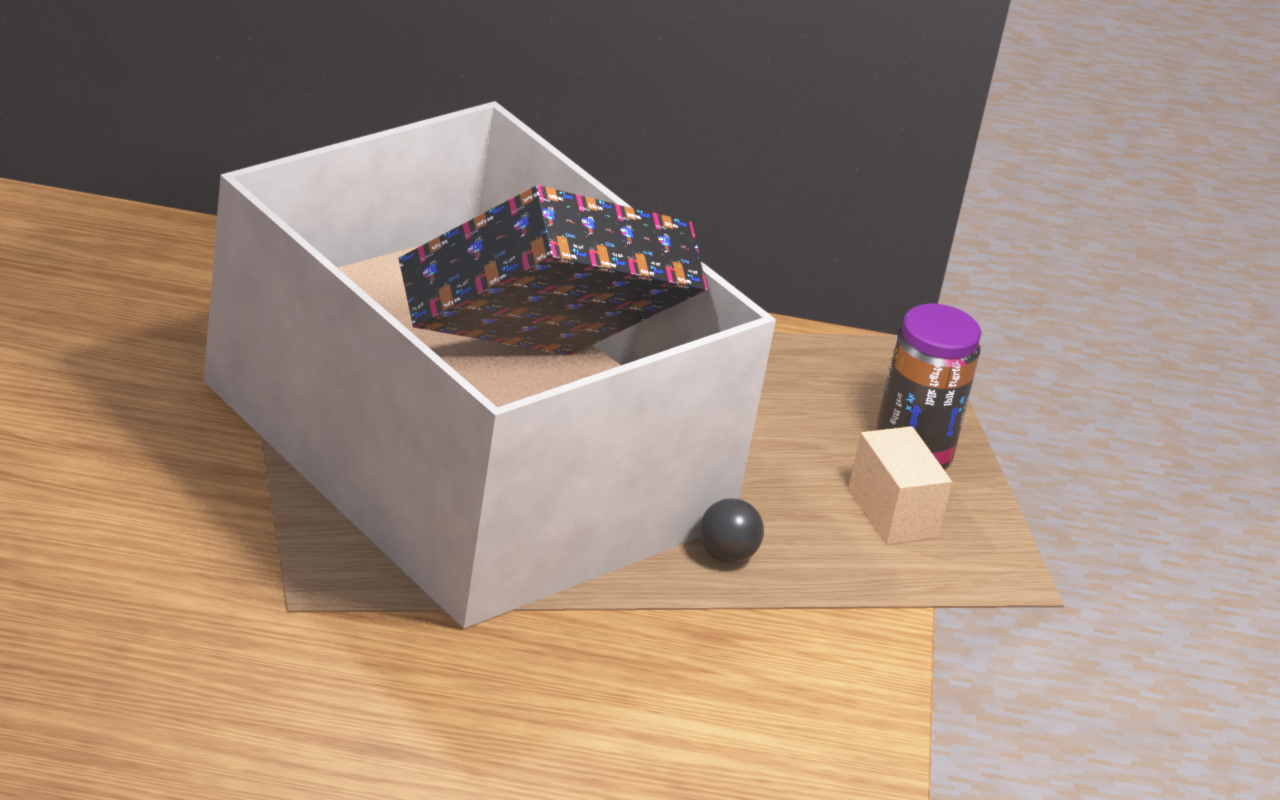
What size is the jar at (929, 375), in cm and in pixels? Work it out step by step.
Physical size: about 11.6 cm
Endpoints: (916, 431), (947, 306)
Size in the image = sqrt((947 - 916)^2 + (431 - 306)^2) = 129 px
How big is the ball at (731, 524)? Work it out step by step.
Physical size: about 5.5 cm
Endpoints: (731, 498), (731, 562)
Size in the image = 562 - 498 = 64 px
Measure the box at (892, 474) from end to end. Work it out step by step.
Physical size: about 11.5 cm
Endpoints: (863, 432), (936, 537)
Size in the image = sqrt((936 - 863)^2 + (537 - 432)^2) = 128 px
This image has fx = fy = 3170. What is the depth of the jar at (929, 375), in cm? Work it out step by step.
Depth = focal length * physical size / size in the image = 3170 * 11.6 / 129 = 285.1 cm
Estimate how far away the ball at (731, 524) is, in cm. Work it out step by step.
Depth = focal length * physical size / size in the image = 3170 * 5.5 / 64 = 272.4 cm
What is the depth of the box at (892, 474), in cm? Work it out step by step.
Depth = focal length * physical size / size in the image = 3170 * 11.5 / 128 = 284.8 cm
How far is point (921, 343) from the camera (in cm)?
284.9
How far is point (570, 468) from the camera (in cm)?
262.3
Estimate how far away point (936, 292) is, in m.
3.33
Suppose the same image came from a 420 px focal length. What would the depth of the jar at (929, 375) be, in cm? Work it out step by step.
Depth = focal length * physical size / size in the image = 420 * 11.6 / 129 = 37.8 cm
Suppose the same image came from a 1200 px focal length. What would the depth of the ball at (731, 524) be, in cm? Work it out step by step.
Depth = focal length * physical size / size in the image = 1200 * 5.5 / 64 = 103.1 cm
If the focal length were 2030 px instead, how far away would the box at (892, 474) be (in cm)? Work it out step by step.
Depth = focal length * physical size / size in the image = 2030 * 11.5 / 128 = 182.4 cm
